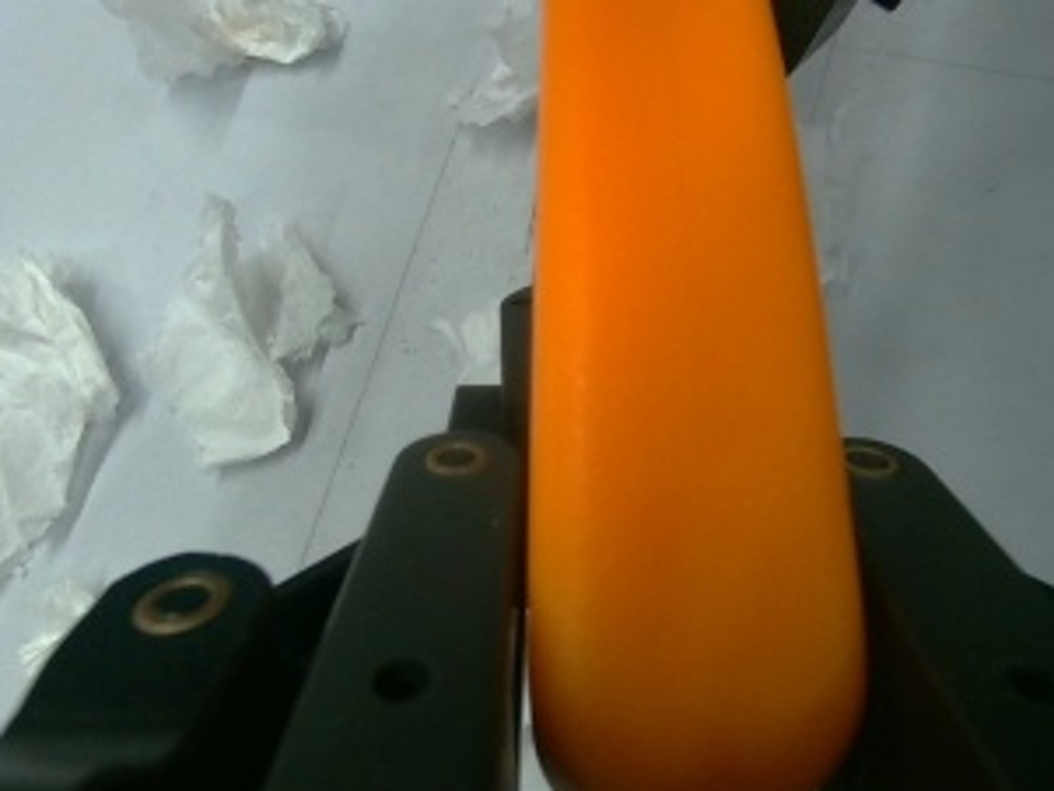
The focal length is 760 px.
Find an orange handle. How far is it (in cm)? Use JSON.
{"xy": [698, 656], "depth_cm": 6.5}
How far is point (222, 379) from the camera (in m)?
0.203
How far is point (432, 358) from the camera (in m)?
0.198
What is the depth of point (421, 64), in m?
0.218
